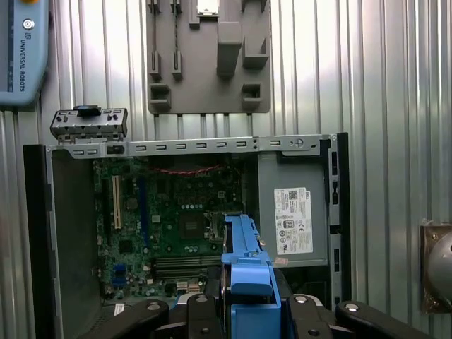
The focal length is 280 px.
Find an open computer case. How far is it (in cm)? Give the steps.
Location: (39, 234)
Endpoints: (30, 242), (349, 226)
Size in the image = sqrt((349 - 30)^2 + (242 - 226)^2) = 319 px
Real size ≈ 35.6 cm
Depth = focal length * real size / size in the image = 280 * 35.6 / 319 = 31.2 cm
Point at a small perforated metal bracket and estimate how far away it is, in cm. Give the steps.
Location: (88, 126)
Endpoints: (50, 126), (126, 121)
Size in the image = sqrt((126 - 50)^2 + (126 - 121)^2) = 76 px
Real size ≈ 9.2 cm
Depth = focal length * real size / size in the image = 280 * 9.2 / 76 = 33.9 cm
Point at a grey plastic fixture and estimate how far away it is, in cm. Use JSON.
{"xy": [208, 63], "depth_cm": 46.8}
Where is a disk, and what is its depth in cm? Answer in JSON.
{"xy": [247, 271], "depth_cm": 12.0}
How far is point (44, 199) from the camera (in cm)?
30.5
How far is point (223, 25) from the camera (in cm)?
33.1
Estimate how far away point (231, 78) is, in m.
0.470
